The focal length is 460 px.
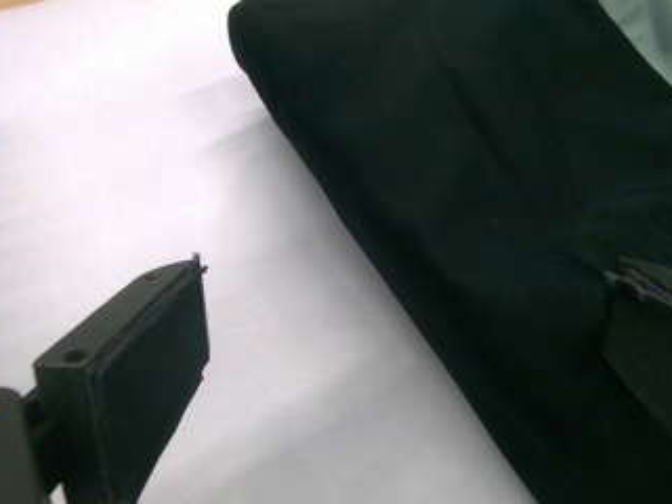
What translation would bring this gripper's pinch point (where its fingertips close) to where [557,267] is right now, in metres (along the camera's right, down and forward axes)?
(0.042, -0.003, 0.000)

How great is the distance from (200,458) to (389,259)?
77 mm

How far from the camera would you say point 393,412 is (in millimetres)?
132

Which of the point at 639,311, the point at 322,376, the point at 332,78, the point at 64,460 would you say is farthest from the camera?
the point at 332,78

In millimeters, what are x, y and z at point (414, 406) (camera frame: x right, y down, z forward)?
(23, 45, 133)

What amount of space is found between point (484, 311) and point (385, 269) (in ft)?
0.139

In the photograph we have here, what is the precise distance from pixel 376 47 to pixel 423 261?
0.307 ft

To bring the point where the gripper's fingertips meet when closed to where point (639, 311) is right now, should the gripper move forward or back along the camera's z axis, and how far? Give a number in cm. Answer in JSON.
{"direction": "back", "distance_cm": 3.1}

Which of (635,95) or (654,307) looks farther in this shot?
(635,95)

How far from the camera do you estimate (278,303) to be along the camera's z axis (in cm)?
15.7

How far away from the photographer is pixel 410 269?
123mm

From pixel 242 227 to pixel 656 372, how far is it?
14.1 cm

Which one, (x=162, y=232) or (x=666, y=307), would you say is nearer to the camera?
(x=666, y=307)

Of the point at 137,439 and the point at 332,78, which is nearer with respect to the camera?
the point at 137,439

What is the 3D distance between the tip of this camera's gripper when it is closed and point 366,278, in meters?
0.049

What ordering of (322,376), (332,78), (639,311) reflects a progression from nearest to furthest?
(639,311), (322,376), (332,78)

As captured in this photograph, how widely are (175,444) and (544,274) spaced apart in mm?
110

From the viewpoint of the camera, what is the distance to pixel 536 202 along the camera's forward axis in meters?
0.143

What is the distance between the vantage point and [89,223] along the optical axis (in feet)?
0.603

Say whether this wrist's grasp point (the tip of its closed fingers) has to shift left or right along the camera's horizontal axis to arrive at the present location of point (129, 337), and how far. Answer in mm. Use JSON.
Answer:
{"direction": "left", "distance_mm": 45}

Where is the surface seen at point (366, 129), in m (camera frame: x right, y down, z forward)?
(0.010, -0.040, 0.149)

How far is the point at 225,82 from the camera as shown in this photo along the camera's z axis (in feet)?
0.800

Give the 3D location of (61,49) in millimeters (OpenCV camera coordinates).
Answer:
(-161, -119, 273)

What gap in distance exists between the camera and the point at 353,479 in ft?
0.397

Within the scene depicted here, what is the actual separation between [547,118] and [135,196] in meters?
0.166

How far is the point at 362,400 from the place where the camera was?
135mm

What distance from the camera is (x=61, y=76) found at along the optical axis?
25.3 centimetres
